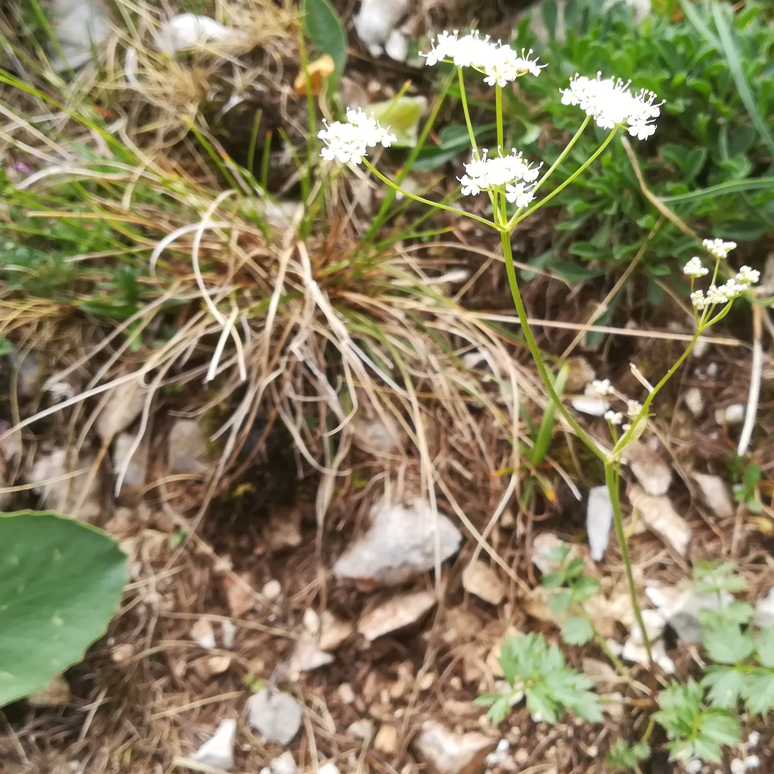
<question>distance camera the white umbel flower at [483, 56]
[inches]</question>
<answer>6.5 inches</answer>
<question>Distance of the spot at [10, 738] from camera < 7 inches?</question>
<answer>no</answer>
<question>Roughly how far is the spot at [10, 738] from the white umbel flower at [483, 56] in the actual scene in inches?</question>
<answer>8.4 inches</answer>
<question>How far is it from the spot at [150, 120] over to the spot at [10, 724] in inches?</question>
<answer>7.9 inches</answer>
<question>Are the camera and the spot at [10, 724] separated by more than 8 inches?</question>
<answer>yes</answer>
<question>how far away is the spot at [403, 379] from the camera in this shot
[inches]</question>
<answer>11.4 inches</answer>
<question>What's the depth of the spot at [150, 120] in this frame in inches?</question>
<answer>12.1 inches</answer>
